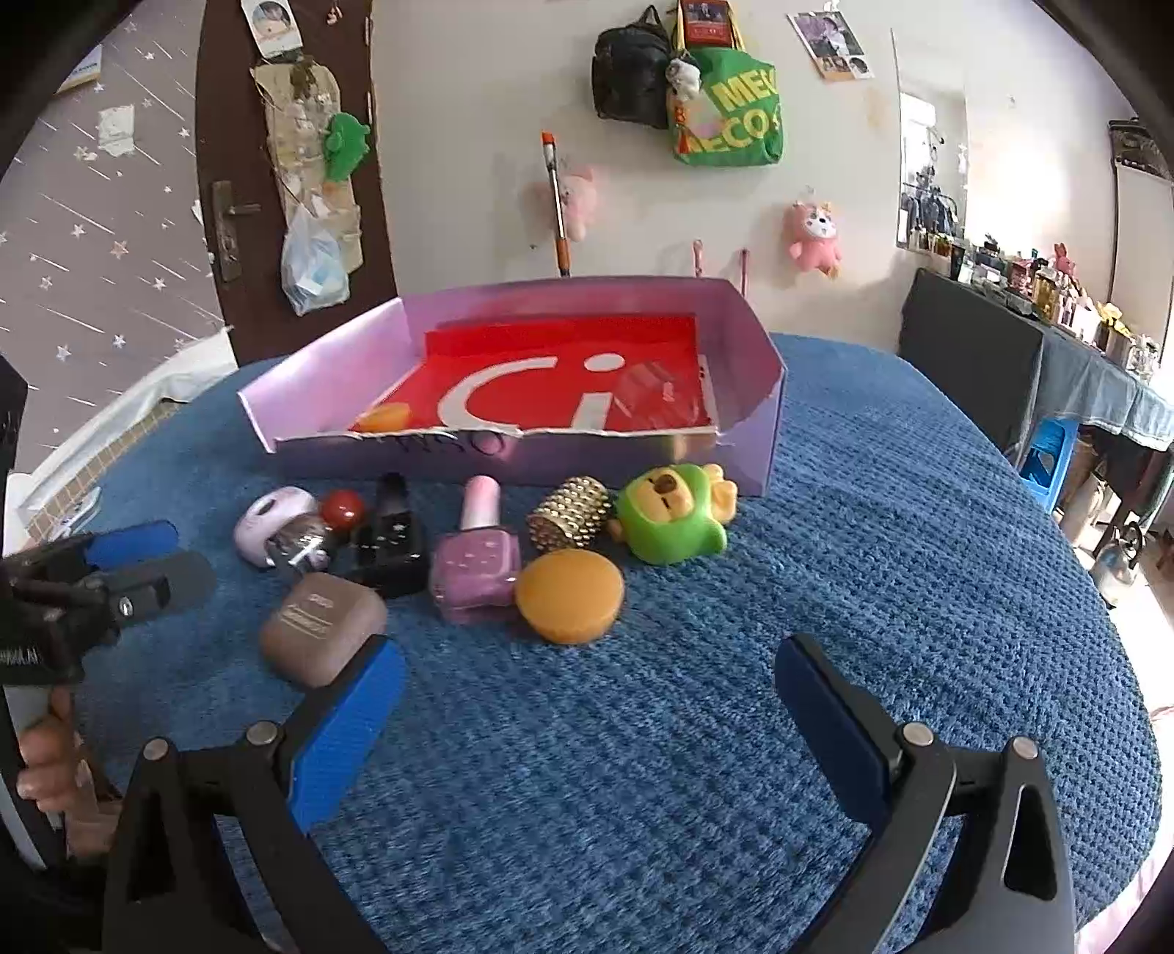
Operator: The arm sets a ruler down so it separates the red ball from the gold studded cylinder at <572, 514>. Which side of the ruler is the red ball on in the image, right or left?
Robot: left
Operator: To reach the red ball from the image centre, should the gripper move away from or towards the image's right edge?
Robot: away from
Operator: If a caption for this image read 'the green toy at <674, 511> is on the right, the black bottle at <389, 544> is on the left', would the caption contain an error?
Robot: no
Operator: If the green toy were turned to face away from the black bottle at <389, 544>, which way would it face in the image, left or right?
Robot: right
